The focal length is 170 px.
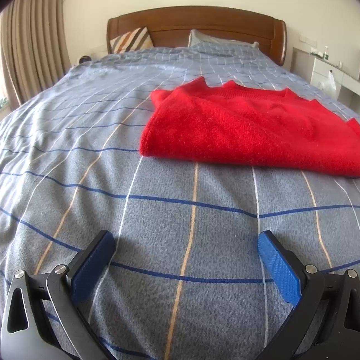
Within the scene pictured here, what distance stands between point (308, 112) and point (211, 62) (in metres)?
0.785

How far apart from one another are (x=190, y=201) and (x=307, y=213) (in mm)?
85

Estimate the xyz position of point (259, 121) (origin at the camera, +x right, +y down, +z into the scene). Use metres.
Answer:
(0.080, -0.059, 0.151)

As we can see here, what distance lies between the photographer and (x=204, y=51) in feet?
3.278

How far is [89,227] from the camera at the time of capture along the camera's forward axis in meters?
0.097

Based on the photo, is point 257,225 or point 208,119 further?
point 208,119

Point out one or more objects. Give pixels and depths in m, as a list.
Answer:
- fuzzy red knit sweater (254,132): 0.132 m
- checked bed cover (77,171): 0.139 m

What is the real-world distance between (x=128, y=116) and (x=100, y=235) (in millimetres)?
178

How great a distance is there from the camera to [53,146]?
18.1cm

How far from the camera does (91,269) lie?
67 millimetres

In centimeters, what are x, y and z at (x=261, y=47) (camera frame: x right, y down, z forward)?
(76.7, -128.1, 111.8)

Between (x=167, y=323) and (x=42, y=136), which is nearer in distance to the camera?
(x=167, y=323)

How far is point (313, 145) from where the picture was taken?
13.5cm

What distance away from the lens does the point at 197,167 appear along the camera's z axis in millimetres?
135

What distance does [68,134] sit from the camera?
0.196m

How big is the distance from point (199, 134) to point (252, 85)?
306mm

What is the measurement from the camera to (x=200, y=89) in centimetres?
25.3

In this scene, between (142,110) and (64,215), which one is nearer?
(64,215)
